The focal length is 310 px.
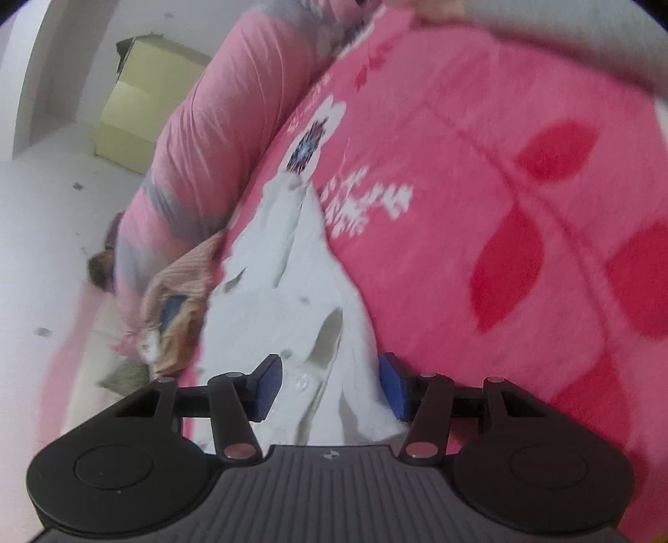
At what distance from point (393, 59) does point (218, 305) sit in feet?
1.708

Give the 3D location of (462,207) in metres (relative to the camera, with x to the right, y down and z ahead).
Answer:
(0.074, -0.045, 0.163)

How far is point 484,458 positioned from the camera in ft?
0.166

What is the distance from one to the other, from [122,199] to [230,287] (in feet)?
6.551

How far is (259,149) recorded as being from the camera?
76.5cm

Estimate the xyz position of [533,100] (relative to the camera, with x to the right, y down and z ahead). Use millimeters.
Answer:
(122, -113, 134)

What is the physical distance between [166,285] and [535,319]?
0.787 meters

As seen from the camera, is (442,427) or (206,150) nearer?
(442,427)

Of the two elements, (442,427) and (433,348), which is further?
(433,348)

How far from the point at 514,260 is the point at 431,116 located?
166 mm

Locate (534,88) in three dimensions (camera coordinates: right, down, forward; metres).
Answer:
(0.127, -0.124, 0.135)

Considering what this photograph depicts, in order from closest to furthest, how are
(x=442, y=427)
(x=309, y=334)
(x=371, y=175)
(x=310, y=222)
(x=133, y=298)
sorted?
(x=442, y=427), (x=309, y=334), (x=371, y=175), (x=310, y=222), (x=133, y=298)

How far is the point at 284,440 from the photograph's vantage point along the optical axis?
8.00 inches

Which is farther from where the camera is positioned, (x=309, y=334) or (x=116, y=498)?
(x=309, y=334)

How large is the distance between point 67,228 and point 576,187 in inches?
88.88

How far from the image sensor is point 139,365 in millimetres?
1036

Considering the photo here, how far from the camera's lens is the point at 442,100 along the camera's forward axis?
0.723 feet

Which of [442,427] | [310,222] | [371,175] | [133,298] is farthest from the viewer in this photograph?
[133,298]

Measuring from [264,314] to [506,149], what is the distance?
0.284m

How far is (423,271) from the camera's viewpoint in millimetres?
173

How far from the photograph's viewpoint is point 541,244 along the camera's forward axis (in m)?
0.113

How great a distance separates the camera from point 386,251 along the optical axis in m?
0.210

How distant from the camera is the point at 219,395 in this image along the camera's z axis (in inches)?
3.20
